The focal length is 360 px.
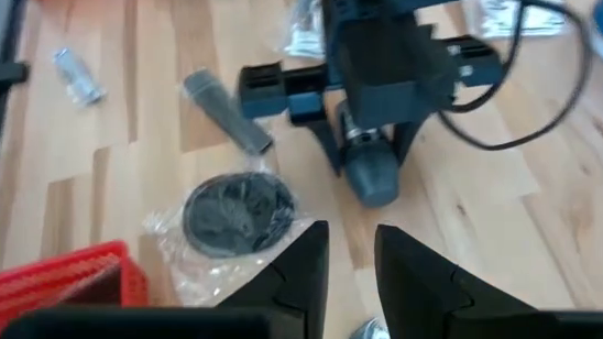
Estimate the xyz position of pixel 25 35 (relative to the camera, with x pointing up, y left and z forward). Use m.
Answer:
(0.161, 0.332, 0.446)

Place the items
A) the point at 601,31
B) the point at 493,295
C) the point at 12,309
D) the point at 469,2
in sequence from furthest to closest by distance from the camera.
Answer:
the point at 469,2 → the point at 601,31 → the point at 12,309 → the point at 493,295

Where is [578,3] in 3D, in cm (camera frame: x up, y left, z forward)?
(18.5, -31.0, 38.4)

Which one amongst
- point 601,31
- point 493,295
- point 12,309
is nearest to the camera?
point 493,295

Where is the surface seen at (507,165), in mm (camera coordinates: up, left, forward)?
(3, -186, 312)

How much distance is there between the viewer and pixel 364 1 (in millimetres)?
204

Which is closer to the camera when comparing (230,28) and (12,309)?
(12,309)

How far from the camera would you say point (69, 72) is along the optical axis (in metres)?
0.400

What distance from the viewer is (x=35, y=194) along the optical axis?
34.9cm

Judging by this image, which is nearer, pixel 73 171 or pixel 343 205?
pixel 343 205

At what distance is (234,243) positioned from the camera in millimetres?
302

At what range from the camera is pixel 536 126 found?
326 mm

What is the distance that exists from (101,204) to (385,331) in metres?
0.274

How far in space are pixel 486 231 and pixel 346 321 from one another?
5.44 inches

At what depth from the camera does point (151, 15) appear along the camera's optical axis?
44.1 centimetres

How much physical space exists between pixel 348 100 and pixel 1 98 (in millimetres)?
414

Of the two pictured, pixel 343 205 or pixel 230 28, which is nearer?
pixel 343 205

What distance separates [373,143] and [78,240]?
27.2 cm

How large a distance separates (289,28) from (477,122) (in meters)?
0.226

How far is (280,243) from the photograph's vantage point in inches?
11.87

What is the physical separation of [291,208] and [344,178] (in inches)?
2.19

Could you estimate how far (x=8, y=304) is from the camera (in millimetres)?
278

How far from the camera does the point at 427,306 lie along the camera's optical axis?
0.065 meters
